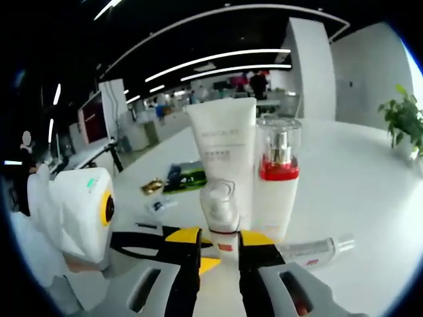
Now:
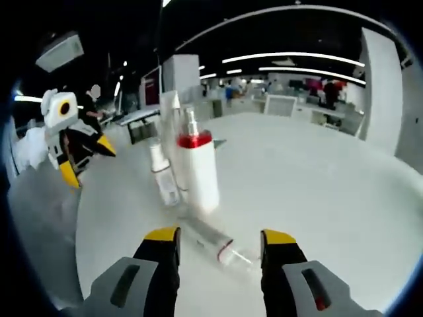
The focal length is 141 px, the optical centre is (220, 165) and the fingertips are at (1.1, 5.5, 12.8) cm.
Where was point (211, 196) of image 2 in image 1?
[286, 223]
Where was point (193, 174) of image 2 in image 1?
[286, 208]
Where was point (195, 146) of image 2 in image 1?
[293, 177]
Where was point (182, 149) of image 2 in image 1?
[273, 183]
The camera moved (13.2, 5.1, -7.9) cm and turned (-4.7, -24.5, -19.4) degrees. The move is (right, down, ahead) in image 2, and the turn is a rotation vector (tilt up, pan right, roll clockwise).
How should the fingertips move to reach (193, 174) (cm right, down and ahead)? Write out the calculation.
In image 1: (286, 208)
Lens distortion: significant, but it mostly cancels in the depth
With the camera's turn undone = (286, 208) rotated by (4.7, 24.5, 19.4) degrees = (353, 245)
Shift in x = 353 - 193 = 160 px
Pixels from centre = 353 - 220 = 133 px
Depth = (focal length * move right - pixels from centre * move ahead) / shift = (141 * 13.2 - 133 * (-7.9)) / 160 = (1861.2 - (-1050.7)) / 160 = 2911.9 / 160 = 18.2 cm
Right of the camera = (x - centre x) * depth / focal length = (193 - 220) * 18.2 / 141 = -3.5 cm
Down from the camera = (y - centre y) * depth / focal length = (174 - 165) * 18.2 / 141 = 1.2 cm
From the fingertips = (right, down, depth) - fingertips = (-3.5, 1.2, 18.2) - (1.1, 5.5, 12.8) = (-4.6, -4.3, 5.4) cm
Would closing now pinch that exact spot? no
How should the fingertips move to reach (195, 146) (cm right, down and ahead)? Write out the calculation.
In image 1: (293, 177)
Lens distortion: small
With the camera's turn undone = (293, 177) rotated by (4.7, 24.5, 19.4) degrees = (385, 214)
Shift in x = 385 - 195 = 190 px
Pixels from centre = 385 - 220 = 165 px
Depth = (focal length * move right - pixels from centre * move ahead) / shift = (141 * 13.2 - 165 * (-7.9)) / 190 = (1861.2 - (-1303.5)) / 190 = 3164.7 / 190 = 16.7 cm
Right of the camera = (x - centre x) * depth / focal length = (195 - 220) * 16.7 / 141 = -3.0 cm
Down from the camera = (y - centre y) * depth / focal length = (146 - 165) * 16.7 / 141 = -2.3 cm
From the fingertips = (right, down, depth) - fingertips = (-3.0, -2.3, 16.7) - (1.1, 5.5, 12.8) = (-4.1, -7.8, 3.9) cm
Would closing now pinch that exact spot? no
